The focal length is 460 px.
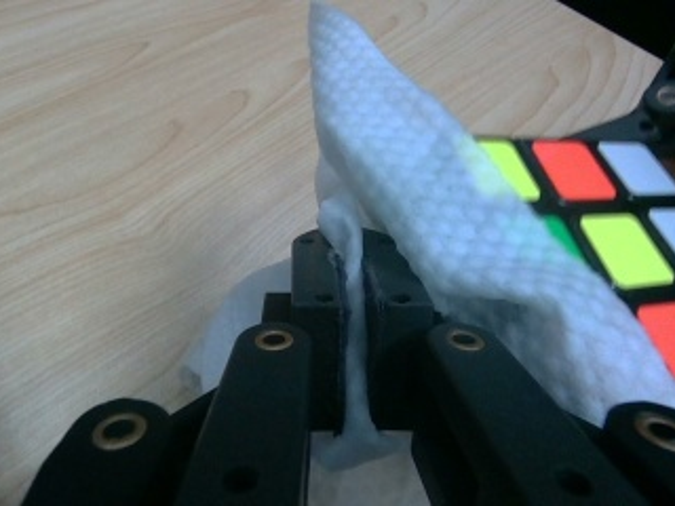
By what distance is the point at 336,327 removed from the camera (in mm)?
79

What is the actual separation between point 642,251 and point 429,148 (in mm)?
63

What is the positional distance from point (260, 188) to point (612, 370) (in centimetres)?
15.8

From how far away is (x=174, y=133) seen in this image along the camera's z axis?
0.704 feet

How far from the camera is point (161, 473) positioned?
53mm

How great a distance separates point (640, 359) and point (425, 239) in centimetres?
4.1

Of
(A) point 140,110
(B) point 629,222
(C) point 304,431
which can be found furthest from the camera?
(A) point 140,110

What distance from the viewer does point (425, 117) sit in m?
0.10

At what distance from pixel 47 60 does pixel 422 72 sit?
21.0 cm

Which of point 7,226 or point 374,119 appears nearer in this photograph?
point 374,119

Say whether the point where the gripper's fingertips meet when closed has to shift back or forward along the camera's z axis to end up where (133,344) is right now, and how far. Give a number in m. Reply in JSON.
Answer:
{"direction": "forward", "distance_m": 0.044}

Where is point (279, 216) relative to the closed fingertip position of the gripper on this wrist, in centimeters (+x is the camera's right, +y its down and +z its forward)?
(-2.6, -2.4, 8.8)

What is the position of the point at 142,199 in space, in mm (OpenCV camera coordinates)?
(-84, -23, 191)

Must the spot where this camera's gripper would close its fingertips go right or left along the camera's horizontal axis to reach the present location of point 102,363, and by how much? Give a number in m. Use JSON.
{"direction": "left", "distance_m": 0.081}

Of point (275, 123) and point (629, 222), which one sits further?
point (275, 123)

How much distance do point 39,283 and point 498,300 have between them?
159 mm

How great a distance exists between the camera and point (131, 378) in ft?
0.50

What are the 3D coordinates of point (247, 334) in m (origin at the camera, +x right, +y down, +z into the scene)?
(-0.015, 0.013, 0.073)

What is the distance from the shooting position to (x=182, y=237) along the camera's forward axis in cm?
18.5

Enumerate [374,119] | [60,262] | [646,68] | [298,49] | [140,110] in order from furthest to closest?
[646,68] → [298,49] → [140,110] → [60,262] → [374,119]

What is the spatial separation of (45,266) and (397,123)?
0.475 feet

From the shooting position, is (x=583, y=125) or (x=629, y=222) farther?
(x=583, y=125)

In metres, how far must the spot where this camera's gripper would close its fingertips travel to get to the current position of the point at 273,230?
0.09

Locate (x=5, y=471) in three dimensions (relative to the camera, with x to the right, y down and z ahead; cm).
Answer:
(-10.0, 6.6, 12.9)

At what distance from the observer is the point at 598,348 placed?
82 mm

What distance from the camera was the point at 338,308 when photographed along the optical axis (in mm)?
79

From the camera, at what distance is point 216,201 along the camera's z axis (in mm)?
198
